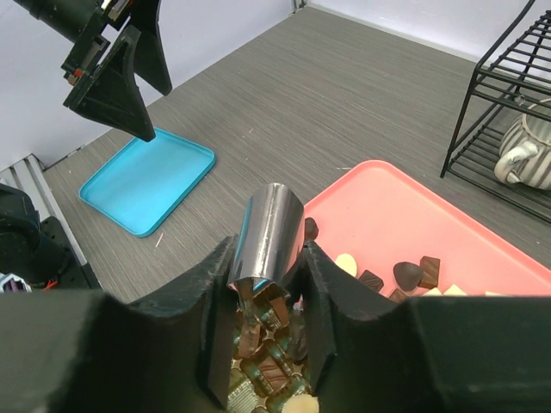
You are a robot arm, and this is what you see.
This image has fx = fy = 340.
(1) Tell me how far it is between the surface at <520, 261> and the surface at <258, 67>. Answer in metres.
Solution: 0.571 metres
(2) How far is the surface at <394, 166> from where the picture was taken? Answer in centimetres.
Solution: 48.6 centimetres
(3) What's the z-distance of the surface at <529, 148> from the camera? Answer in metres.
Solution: 0.361 metres
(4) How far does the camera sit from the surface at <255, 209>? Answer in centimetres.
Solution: 11.2 centimetres
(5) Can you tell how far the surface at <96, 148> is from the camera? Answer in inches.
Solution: 25.5 inches
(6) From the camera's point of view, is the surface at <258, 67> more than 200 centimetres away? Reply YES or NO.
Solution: NO
